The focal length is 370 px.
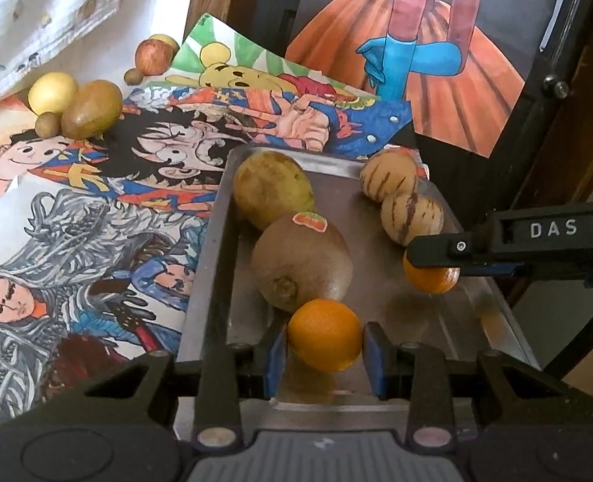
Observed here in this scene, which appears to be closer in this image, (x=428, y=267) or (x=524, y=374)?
(x=524, y=374)

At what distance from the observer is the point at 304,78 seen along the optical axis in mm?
617

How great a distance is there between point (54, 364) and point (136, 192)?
0.512ft

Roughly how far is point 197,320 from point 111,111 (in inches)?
9.89

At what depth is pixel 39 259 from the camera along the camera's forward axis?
7.10 inches

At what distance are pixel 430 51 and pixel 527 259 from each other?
2.602 feet

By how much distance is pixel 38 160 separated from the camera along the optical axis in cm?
26.4

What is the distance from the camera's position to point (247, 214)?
0.797ft

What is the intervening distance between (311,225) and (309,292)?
0.04 metres

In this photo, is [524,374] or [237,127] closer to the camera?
[524,374]

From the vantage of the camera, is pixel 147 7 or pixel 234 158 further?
pixel 147 7

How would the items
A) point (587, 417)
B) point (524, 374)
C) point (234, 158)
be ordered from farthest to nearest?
point (234, 158)
point (524, 374)
point (587, 417)

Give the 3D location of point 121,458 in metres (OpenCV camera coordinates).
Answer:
(-0.030, 0.036, 0.049)

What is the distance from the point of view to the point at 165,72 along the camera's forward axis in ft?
1.71

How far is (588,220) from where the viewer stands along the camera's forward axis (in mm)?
106

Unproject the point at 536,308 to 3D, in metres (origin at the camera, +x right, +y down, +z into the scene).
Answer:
(0.589, 0.167, 0.754)

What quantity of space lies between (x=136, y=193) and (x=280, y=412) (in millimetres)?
190

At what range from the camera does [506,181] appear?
0.92 meters

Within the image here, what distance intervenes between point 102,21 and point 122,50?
12.0cm

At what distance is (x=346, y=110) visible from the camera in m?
0.44

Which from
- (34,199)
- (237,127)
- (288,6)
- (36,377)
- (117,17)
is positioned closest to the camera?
(36,377)

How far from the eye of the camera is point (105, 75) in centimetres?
45.8

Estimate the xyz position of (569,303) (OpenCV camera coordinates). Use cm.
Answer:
(60.6, 14.1, 64.7)
